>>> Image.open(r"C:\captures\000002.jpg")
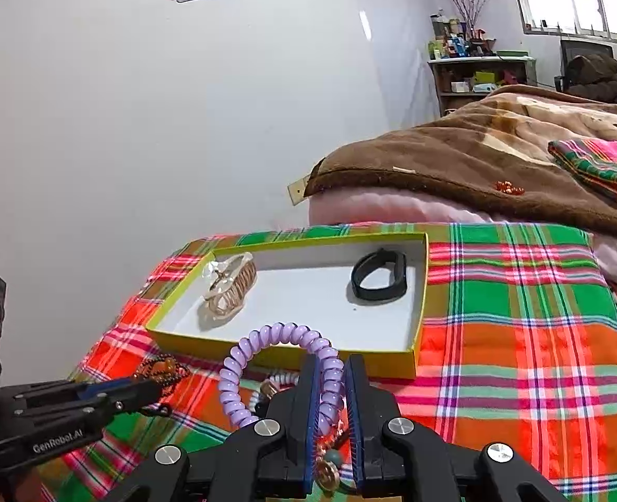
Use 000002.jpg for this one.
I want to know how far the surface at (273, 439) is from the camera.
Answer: 7.0 cm.
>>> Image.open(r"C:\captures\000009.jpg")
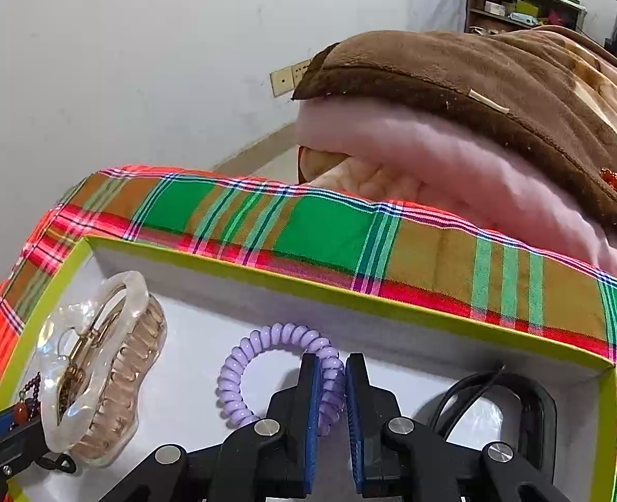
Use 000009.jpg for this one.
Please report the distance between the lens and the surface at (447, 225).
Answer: 16.5 cm.
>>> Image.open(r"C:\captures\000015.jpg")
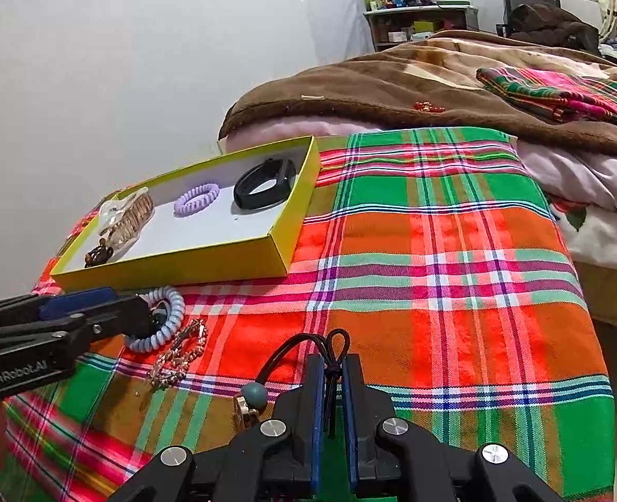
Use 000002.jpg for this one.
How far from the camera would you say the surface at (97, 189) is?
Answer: 83.1 cm.
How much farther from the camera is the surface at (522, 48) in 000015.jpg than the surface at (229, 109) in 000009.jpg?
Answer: 14.3 cm.
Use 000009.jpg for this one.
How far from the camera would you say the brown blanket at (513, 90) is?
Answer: 25.9 cm.
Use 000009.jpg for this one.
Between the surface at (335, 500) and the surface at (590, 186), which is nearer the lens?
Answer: The surface at (335, 500).
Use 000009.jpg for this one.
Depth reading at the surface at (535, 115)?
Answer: 24.3 cm.
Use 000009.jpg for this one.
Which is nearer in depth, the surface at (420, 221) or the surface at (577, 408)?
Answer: The surface at (577, 408).
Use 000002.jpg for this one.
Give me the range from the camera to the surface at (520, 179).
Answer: 48.4 cm.
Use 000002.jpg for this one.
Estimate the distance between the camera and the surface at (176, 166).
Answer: 100.2 cm.
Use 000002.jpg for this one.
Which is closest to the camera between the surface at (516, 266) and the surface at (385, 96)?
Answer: The surface at (516, 266).
